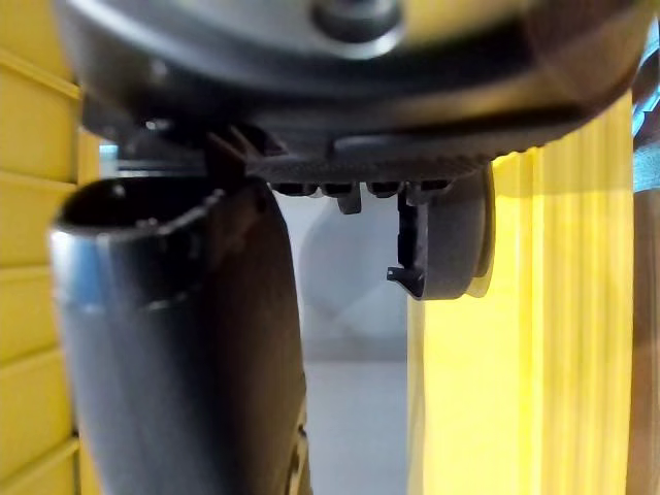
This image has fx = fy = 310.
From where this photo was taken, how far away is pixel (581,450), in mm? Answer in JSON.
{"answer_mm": 132}

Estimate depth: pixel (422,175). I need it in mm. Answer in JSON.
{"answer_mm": 76}

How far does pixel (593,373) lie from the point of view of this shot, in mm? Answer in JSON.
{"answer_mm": 129}

